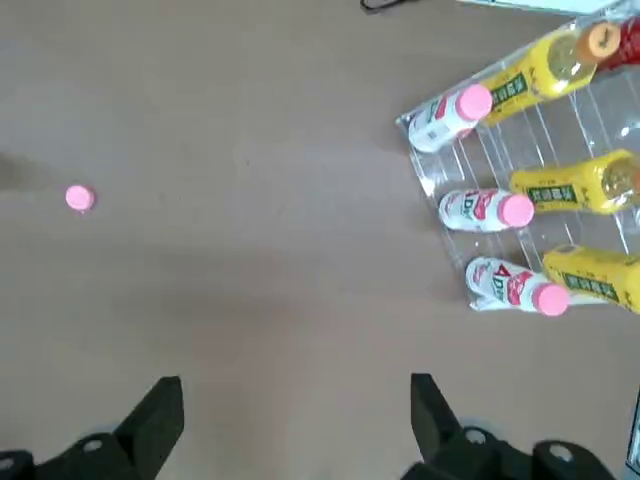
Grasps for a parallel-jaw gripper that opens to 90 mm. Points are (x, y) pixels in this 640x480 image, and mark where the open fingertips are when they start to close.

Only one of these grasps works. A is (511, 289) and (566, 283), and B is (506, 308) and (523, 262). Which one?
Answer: A

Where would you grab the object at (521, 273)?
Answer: [[524, 315], [543, 269]]

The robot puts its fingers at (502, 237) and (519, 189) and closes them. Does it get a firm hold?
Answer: Yes

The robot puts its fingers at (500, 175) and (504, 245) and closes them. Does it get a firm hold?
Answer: Yes

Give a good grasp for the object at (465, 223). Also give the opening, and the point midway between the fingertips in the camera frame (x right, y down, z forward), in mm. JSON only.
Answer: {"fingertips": [[497, 236], [499, 183]], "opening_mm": 67, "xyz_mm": [224, -40, 487]}

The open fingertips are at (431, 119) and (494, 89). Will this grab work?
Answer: Yes

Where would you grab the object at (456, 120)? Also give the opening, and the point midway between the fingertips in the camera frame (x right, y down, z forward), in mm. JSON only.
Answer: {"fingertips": [[451, 86], [473, 134]], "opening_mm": 65, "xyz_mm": [174, -162, 477]}

